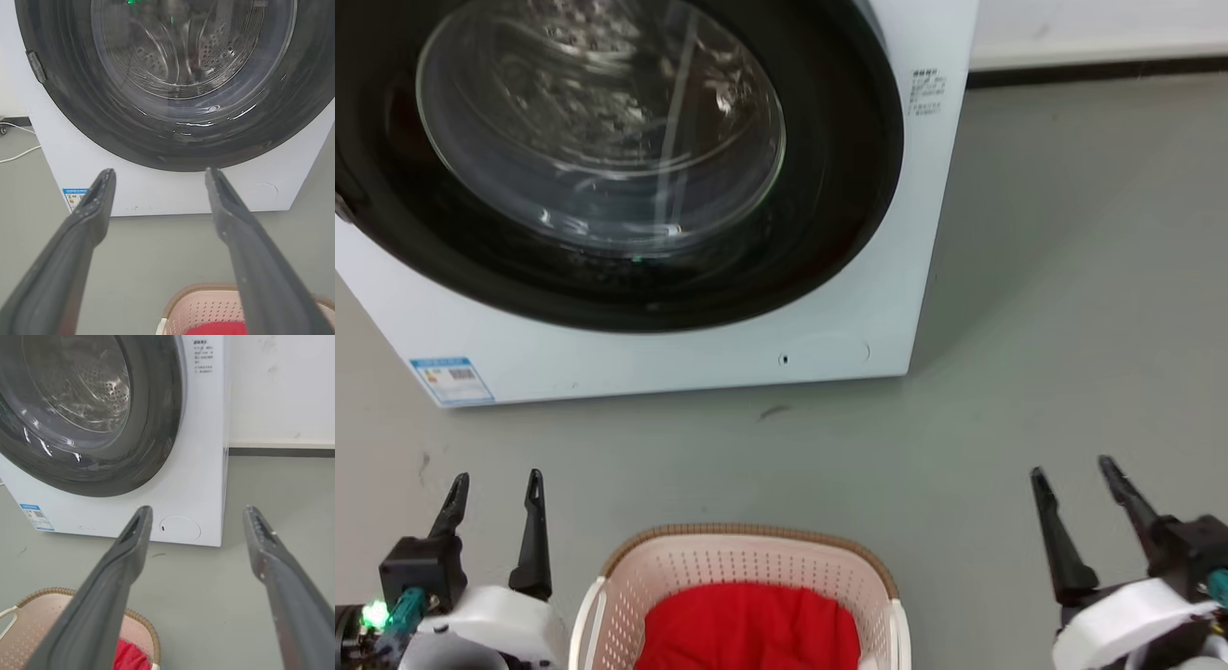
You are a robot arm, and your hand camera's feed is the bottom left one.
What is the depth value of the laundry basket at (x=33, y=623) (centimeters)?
The depth is 48 cm.
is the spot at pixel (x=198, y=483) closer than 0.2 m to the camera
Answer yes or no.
no
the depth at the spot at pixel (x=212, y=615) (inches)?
The spot at pixel (x=212, y=615) sits about 21 in away.
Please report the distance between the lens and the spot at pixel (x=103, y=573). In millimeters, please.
Its depth is about 84 mm.
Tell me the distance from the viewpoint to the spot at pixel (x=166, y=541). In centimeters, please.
68 cm.
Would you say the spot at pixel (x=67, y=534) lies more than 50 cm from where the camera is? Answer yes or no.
yes
